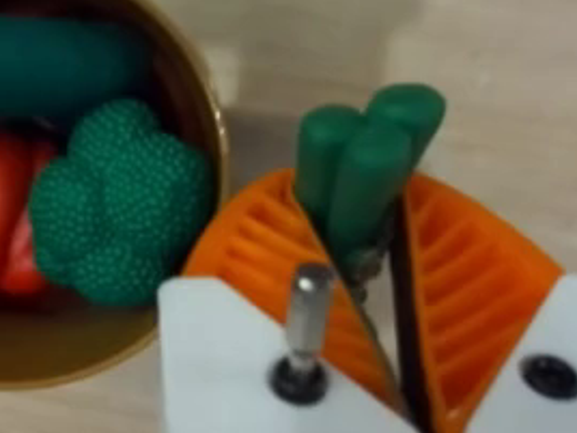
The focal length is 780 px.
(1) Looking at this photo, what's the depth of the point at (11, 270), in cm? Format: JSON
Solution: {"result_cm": 27.1}
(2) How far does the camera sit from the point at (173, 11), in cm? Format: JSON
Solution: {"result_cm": 33.7}
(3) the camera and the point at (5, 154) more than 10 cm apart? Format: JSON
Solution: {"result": true}
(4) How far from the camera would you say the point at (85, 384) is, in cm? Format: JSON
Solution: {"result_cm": 34.2}
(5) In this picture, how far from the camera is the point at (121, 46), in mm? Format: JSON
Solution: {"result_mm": 255}
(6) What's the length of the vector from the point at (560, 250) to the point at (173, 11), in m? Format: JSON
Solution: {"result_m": 0.199}
